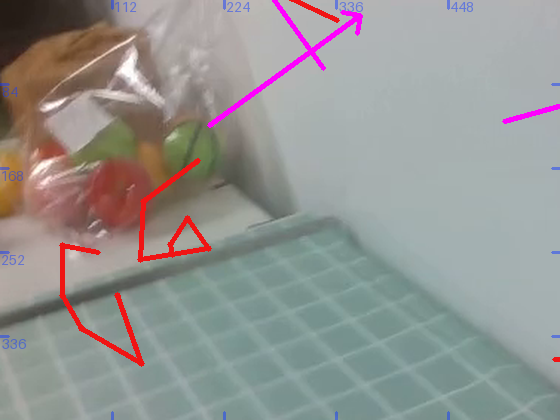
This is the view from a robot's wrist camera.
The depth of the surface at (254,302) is 83.1 centimeters.
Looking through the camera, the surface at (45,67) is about 120.2 centimeters away.
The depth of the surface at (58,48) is 125.2 centimeters.
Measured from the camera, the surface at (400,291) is 81.0 centimeters away.
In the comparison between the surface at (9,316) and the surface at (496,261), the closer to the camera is the surface at (496,261).
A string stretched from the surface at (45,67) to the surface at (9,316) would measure 44.6 centimeters.
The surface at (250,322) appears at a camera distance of 79.7 centimeters.
